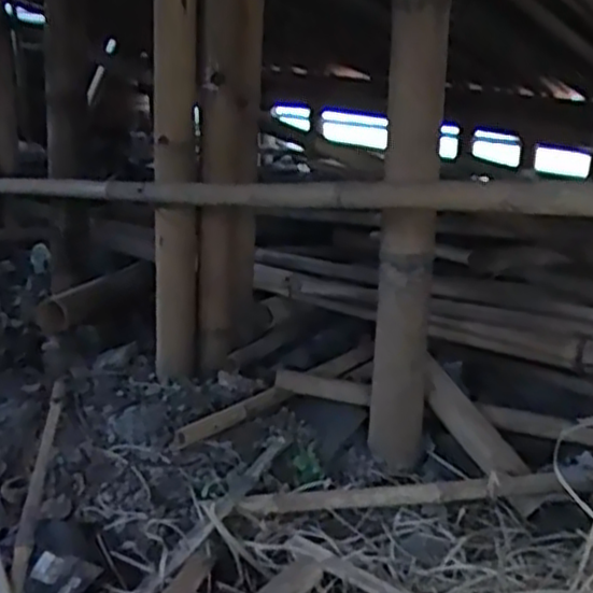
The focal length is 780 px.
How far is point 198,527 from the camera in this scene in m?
1.25

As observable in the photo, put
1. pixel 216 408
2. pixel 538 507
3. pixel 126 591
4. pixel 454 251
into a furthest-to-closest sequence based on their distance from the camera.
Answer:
pixel 454 251 → pixel 216 408 → pixel 538 507 → pixel 126 591

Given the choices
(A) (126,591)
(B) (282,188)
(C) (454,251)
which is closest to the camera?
(A) (126,591)

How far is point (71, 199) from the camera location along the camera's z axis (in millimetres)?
1916

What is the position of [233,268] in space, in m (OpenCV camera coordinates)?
(-0.140, -0.062, 1.712)

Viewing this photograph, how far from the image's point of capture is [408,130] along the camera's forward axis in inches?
49.15

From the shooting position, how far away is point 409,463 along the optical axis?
146.4 centimetres

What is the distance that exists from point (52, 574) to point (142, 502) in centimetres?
23.7

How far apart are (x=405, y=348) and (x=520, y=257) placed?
2.010 ft

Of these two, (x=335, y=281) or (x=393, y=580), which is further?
(x=335, y=281)

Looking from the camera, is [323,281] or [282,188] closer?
[282,188]

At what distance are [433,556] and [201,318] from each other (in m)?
0.70

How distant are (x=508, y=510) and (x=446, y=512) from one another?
102 mm

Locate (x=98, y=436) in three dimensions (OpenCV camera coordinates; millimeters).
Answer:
(-364, 256, 1451)

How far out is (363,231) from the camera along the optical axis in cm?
239.9

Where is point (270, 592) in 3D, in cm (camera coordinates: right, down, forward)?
(-3.4, 38.7, 105.4)

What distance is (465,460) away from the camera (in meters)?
1.57

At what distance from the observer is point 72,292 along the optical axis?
203.1 centimetres

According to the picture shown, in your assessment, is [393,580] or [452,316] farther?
[452,316]

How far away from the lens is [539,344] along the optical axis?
1557 mm

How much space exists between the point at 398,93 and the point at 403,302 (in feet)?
1.21

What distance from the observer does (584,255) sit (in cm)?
194.4

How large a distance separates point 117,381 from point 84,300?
0.39m
